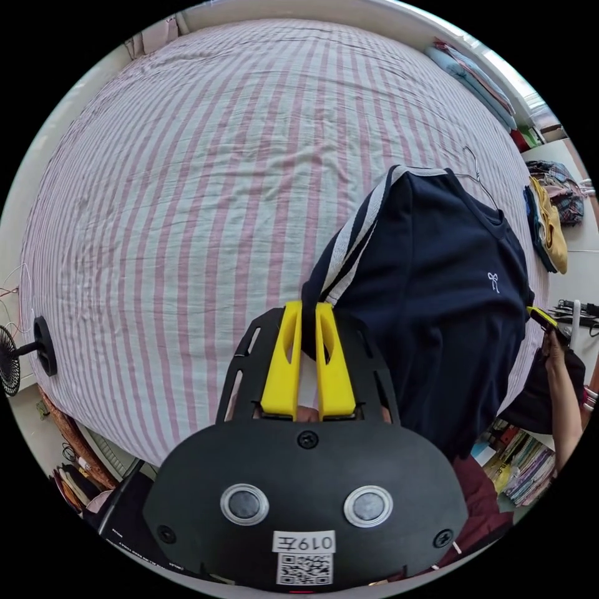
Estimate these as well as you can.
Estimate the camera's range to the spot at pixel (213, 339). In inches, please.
6.8 in
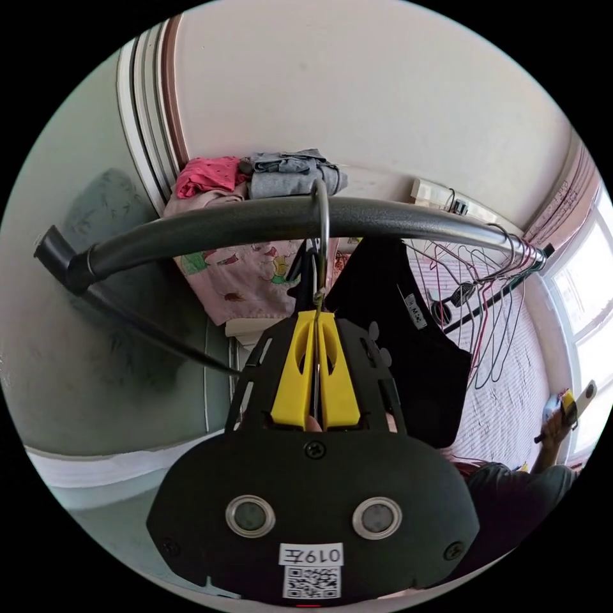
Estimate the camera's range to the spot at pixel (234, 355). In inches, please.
46.5 in
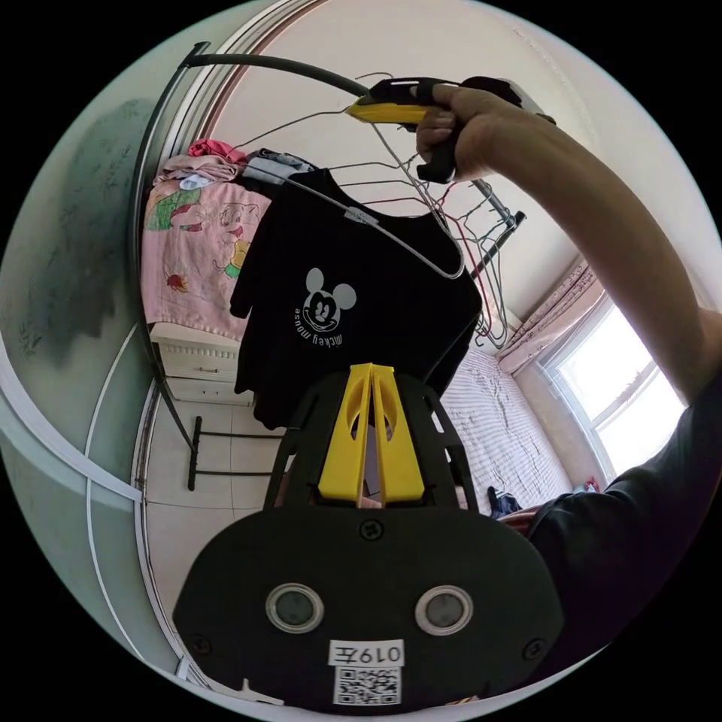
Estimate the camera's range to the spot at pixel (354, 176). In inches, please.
28.8 in
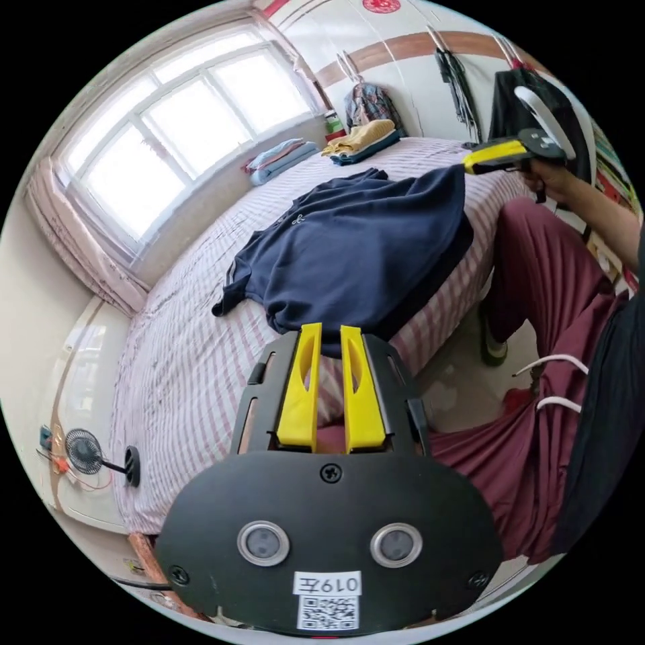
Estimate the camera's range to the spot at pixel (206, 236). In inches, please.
44.4 in
